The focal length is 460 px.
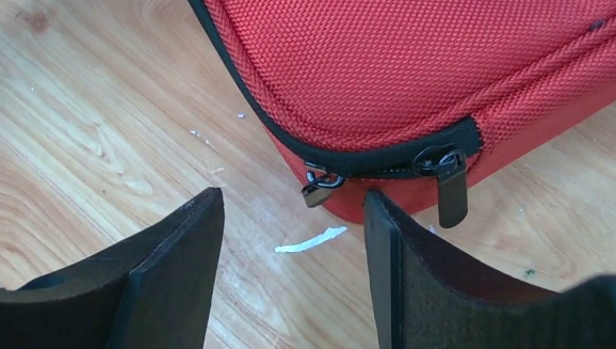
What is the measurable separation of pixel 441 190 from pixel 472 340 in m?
0.091

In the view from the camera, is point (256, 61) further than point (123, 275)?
Yes

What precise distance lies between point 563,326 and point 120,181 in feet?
0.745

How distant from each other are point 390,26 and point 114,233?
0.553 ft

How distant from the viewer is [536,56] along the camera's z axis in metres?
0.124

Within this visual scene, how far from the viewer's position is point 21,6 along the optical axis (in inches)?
10.61

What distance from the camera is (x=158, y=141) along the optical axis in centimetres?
23.6

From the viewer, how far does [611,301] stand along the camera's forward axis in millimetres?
33

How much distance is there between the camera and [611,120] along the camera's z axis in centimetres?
21.1

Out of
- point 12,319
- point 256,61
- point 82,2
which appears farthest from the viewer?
point 82,2

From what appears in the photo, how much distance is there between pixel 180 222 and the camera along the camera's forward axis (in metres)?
0.114

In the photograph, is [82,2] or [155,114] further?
[82,2]

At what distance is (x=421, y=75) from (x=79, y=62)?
20.9 centimetres

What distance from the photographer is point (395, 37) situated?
12.8 cm

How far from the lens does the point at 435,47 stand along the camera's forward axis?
12.6cm

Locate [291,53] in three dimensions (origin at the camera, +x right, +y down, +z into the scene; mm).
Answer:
(-5, -35, 131)

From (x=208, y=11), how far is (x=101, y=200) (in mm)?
133

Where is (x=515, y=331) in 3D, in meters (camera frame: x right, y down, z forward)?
(0.020, 0.015, 0.045)

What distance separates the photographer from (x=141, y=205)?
228 mm

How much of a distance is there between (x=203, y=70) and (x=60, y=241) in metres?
0.111

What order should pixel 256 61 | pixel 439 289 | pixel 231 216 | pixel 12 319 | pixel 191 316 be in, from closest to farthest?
pixel 12 319
pixel 439 289
pixel 191 316
pixel 256 61
pixel 231 216

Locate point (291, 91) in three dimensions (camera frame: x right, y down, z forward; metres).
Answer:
(-0.005, -0.024, 0.129)
